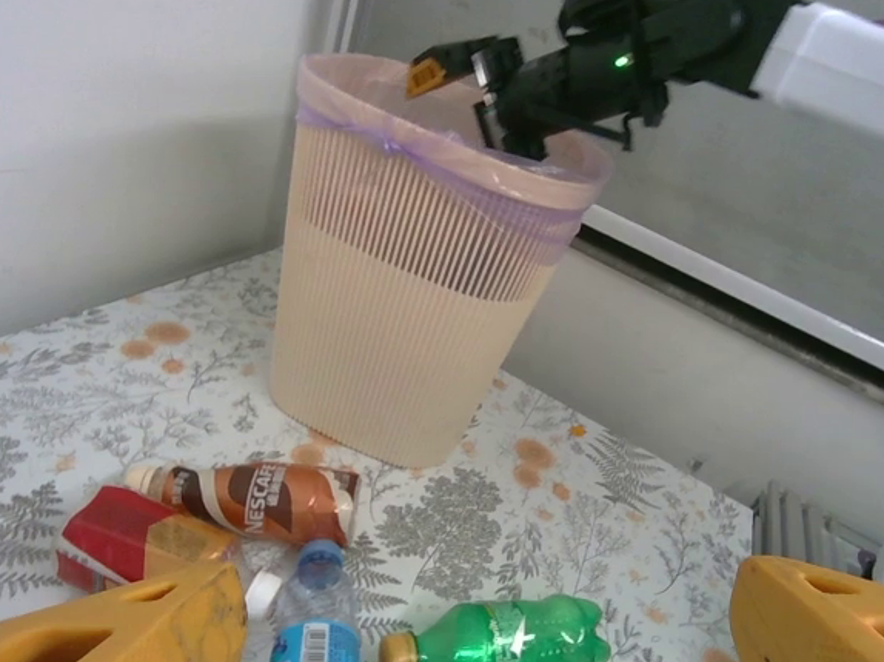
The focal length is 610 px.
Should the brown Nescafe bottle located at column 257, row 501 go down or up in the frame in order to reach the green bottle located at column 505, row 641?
down
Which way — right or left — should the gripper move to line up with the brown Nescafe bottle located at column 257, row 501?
left
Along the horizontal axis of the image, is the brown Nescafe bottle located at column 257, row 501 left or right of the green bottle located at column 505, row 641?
left
